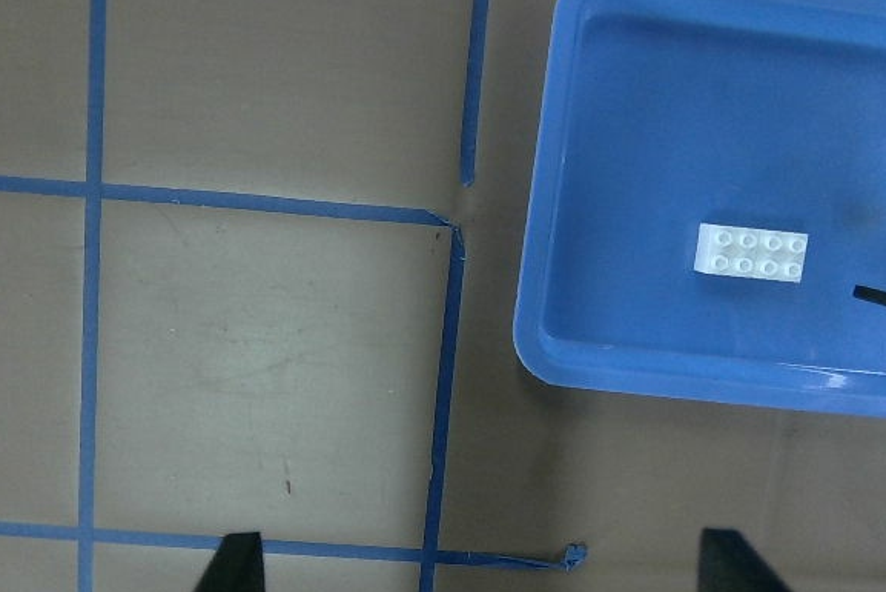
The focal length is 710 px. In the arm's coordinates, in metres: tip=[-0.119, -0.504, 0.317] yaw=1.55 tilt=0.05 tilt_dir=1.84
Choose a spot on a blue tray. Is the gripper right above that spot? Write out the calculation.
Blue tray: pixel (713, 96)
Where the gripper would land: (430, 319)
Offset right in the picture: about 0.190 m
Offset up in the picture: about 0.145 m
Picture right, in the arm's axes = (cos(yaw), sin(yaw)) = (cos(1.55), sin(1.55)) = (0.021, 1.000)
Picture up, in the arm's axes = (-sin(yaw), cos(yaw)) = (-1.000, 0.021)
Move = offset right * picture right + offset up * picture up = 0.190 * (0.021, 1.000) + 0.145 * (-1.000, 0.021) = (-0.141, 0.193) m
Goal = tip + move = (-0.119, -0.504) + (-0.141, 0.193) = (-0.260, -0.311) m
Distance to move = sqrt((-0.141)^2 + 0.193^2) = 0.239 m
Lined up (within 0.02 m)? 0.239 >= 0.02, so no
